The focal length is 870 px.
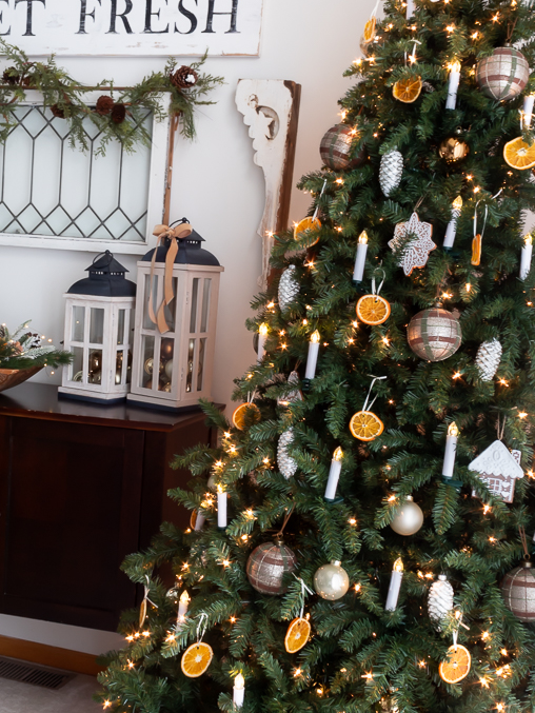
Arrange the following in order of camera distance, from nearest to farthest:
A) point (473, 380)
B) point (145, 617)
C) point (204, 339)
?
point (473, 380), point (145, 617), point (204, 339)

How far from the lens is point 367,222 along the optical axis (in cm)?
172

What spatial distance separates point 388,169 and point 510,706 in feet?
3.29

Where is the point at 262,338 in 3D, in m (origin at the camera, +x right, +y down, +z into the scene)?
(-0.01, -0.04, 1.79)

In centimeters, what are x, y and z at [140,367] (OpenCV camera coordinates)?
(-36, 3, 242)

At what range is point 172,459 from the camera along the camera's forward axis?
223 centimetres

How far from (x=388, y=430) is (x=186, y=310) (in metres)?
0.88

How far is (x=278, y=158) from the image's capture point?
99.4 inches

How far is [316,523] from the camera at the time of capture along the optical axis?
1714 millimetres

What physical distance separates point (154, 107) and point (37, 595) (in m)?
1.45

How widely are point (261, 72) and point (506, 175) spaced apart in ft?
3.60

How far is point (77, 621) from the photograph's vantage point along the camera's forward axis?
2.29 meters

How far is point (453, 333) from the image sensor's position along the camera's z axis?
1.57 m

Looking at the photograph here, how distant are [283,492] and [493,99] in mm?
833

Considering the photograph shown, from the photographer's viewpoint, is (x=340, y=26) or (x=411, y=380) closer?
(x=411, y=380)

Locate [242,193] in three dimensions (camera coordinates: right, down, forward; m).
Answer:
(-0.07, -0.48, 2.59)

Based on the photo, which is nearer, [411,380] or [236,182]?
[411,380]

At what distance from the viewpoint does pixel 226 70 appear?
260 centimetres

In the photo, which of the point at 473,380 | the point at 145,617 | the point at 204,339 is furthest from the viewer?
the point at 204,339

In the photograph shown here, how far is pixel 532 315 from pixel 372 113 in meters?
0.51

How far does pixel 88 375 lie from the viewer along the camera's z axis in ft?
7.98

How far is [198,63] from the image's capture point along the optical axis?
101 inches

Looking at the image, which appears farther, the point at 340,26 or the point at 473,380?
the point at 340,26
